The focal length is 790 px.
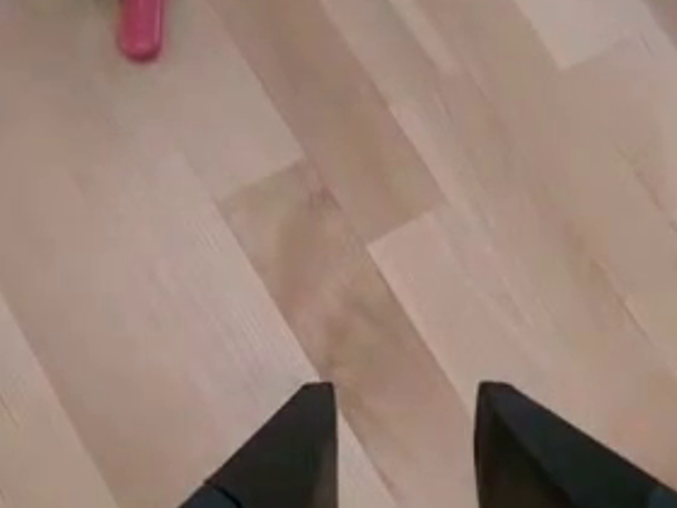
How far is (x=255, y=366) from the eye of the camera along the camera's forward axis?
1.038ft

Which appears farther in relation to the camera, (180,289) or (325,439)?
(180,289)

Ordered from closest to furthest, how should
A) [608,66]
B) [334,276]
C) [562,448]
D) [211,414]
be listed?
[562,448] < [211,414] < [334,276] < [608,66]

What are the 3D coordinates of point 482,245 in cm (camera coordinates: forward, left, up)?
(35.5, -6.5, 0.3)

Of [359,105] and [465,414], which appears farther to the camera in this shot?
[359,105]

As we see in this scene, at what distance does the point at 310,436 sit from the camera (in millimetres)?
87

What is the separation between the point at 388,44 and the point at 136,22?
11.7 cm

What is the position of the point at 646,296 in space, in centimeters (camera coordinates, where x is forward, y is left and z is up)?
(36.2, -14.3, -2.0)

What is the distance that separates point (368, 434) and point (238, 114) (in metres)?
0.151

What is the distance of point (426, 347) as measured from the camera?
333 millimetres

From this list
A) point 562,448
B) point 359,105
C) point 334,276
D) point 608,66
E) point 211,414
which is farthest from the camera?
point 608,66

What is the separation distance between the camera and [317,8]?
1.250 ft

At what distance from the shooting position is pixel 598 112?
392 millimetres

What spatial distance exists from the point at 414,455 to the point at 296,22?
207 mm

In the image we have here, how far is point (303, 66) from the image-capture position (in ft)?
1.209

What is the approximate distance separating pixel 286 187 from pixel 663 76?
20.9 cm

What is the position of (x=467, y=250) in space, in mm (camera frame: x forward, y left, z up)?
(353, -58, 1)

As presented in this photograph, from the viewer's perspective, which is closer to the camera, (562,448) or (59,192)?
(562,448)

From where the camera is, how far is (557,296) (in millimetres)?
353

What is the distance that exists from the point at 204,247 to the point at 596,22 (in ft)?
0.775

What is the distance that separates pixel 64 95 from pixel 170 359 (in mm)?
125

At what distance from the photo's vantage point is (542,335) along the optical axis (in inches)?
13.60

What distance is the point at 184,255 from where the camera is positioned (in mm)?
327
